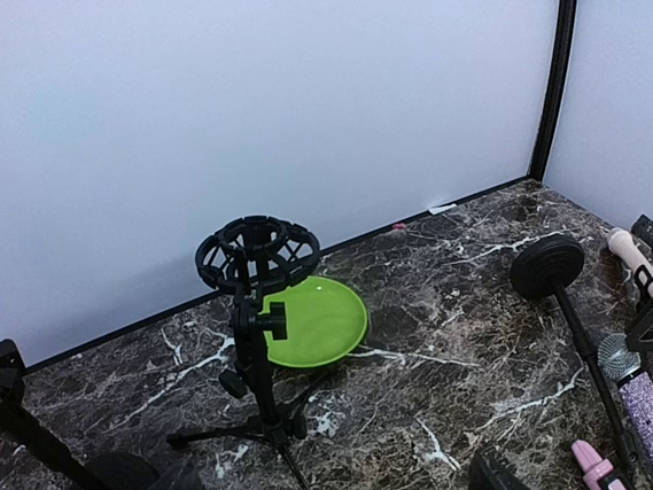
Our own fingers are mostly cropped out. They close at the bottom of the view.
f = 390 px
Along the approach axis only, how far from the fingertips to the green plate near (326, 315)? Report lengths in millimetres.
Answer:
371 millimeters
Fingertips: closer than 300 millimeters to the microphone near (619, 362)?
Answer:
no
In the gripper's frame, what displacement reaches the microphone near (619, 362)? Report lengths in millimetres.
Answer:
right by 316 millimeters, down by 135 millimeters and forward by 213 millimeters
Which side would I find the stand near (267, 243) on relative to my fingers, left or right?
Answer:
left
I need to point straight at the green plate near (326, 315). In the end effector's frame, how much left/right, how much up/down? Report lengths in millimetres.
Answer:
left by 4 millimeters and down by 157 millimeters
